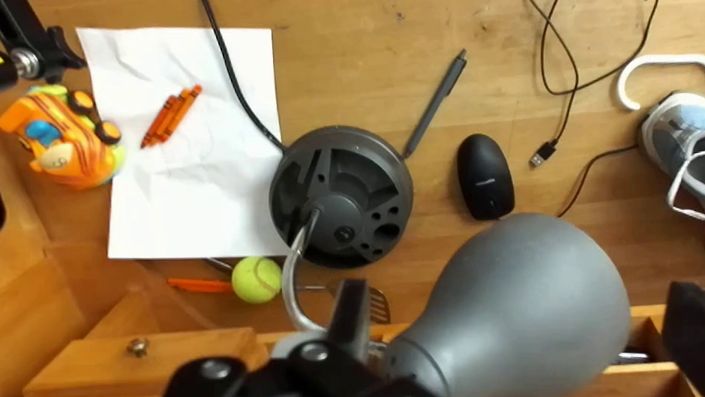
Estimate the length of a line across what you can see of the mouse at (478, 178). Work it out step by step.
Physical size ≈ 6.1 cm
Edges: (459, 184), (509, 169)
Size in pixels = √((509 - 459)² + (184 - 169)²) = 52 px
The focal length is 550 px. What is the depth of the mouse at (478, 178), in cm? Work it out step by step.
Distance = focal length × physical size / size in pixels = 550 × 6.1 / 52 = 64.5 cm
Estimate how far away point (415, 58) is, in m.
0.607
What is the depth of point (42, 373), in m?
0.559
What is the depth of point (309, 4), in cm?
58.6
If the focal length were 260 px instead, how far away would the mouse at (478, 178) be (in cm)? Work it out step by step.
Distance = focal length × physical size / size in pixels = 260 × 6.1 / 52 = 30.5 cm
